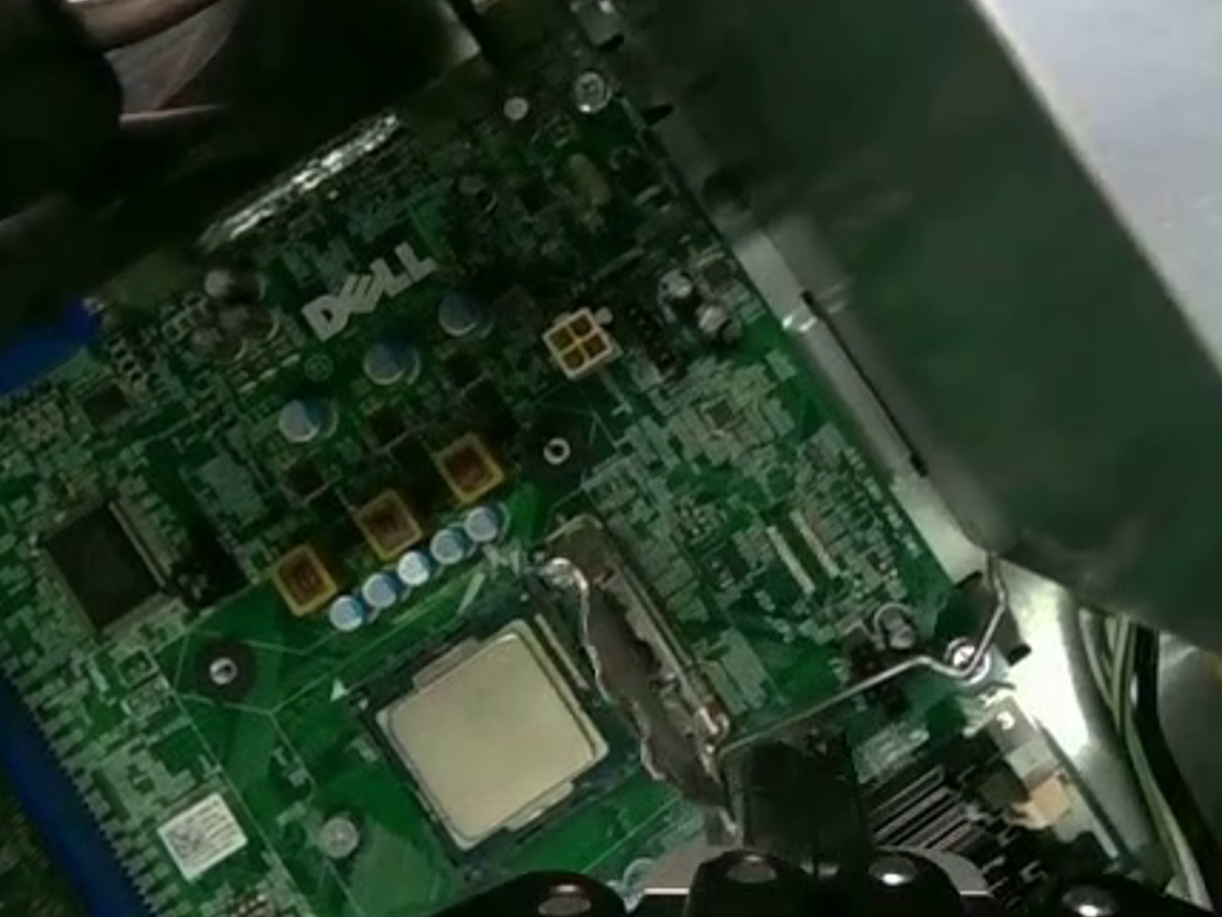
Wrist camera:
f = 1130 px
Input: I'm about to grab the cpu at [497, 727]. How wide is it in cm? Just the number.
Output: 3.3
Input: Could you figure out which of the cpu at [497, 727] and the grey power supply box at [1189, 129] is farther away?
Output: cpu
